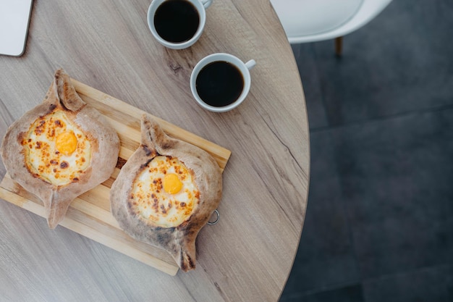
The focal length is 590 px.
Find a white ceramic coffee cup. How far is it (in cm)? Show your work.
Location: (229, 60)
Edge pixels: (192, 94), (255, 63)
Size in pixels = √((255 - 192)² + (94 - 63)²) = 70 px
Real size ≈ 10.4 cm
Depth = focal length · real size / size in pixels = 590 · 10.4 / 70 = 87.7 cm
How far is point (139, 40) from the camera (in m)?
0.907
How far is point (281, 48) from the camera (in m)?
0.892
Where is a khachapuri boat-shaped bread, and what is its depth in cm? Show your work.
Location: (166, 193)
Edge pixels: (147, 114), (182, 269)
Size in pixels = √((182 - 147)² + (269 - 114)²) = 159 px
Real size ≈ 23.2 cm
Depth = focal length · real size / size in pixels = 590 · 23.2 / 159 = 86.1 cm
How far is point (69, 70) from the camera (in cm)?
91.2
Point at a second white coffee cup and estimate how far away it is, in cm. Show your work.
Location: (221, 82)
Edge pixels: (193, 96), (255, 63)
Size in pixels = √((255 - 193)² + (96 - 63)²) = 70 px
Real size ≈ 10.5 cm
Depth = focal length · real size / size in pixels = 590 · 10.5 / 70 = 88.5 cm
